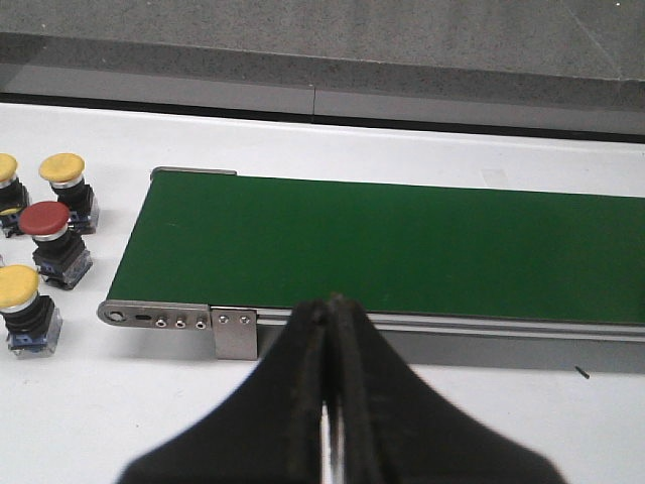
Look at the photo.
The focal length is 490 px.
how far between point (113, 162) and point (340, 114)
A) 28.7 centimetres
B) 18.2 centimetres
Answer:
A) 28.7 centimetres
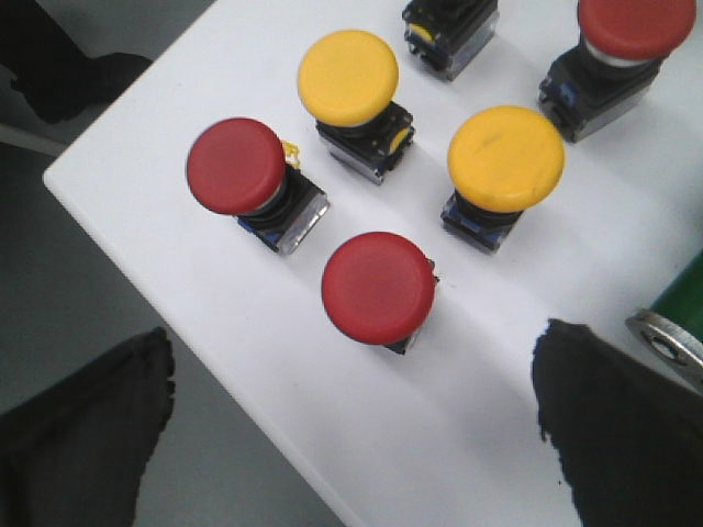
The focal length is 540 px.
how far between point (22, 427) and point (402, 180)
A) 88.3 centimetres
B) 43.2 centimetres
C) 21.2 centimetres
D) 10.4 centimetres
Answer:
C) 21.2 centimetres
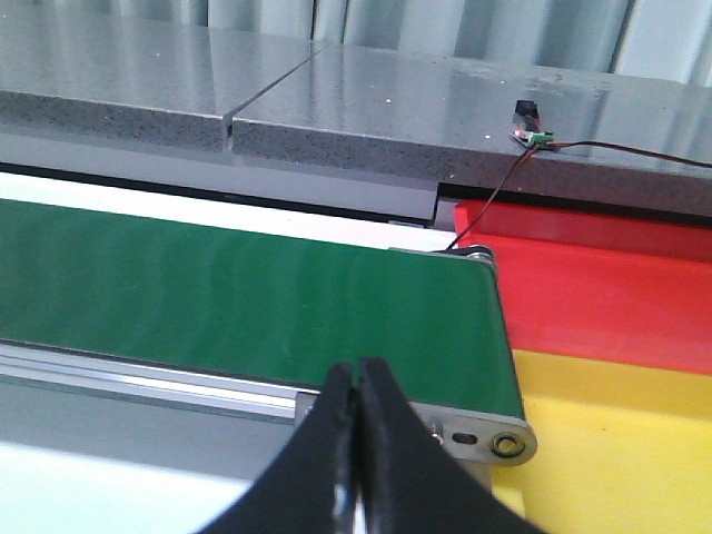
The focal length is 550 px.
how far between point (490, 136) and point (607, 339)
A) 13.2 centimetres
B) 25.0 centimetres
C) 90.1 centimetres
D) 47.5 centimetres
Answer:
B) 25.0 centimetres
